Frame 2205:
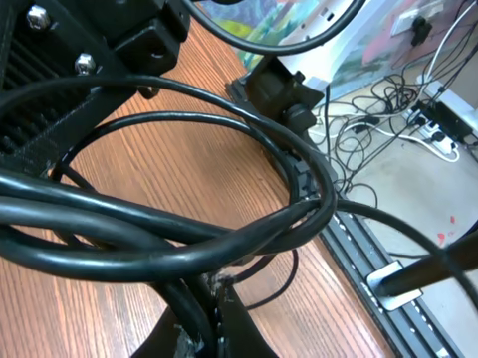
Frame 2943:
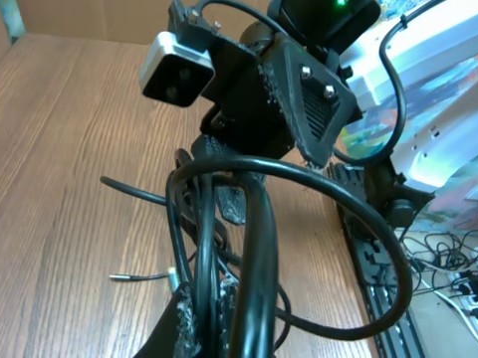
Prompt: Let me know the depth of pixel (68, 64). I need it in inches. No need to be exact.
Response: 29 in.

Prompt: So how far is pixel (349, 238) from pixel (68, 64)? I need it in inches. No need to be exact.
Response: 29 in.

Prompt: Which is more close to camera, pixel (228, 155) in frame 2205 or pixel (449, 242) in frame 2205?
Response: Pixel (228, 155) in frame 2205.

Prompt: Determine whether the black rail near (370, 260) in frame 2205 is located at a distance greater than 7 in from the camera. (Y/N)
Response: Y.

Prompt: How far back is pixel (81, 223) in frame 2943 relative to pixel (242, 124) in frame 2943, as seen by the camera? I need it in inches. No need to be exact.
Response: 10 in.

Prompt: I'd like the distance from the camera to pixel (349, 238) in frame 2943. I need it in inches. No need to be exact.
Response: 22 in.

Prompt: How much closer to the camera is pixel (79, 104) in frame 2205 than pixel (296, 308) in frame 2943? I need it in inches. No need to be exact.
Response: 14 in.

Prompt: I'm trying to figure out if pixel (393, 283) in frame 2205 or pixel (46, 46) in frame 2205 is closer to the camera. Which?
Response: Pixel (46, 46) in frame 2205.

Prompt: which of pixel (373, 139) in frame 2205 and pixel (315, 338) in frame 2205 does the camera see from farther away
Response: Pixel (373, 139) in frame 2205.

